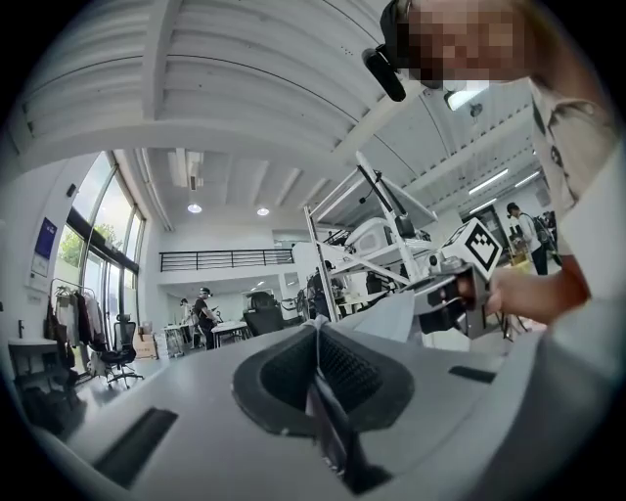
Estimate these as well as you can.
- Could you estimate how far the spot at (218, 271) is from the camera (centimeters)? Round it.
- Approx. 569 centimetres.
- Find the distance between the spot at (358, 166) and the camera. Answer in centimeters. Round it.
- Approx. 75 centimetres.
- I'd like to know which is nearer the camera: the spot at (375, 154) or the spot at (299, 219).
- The spot at (375, 154).
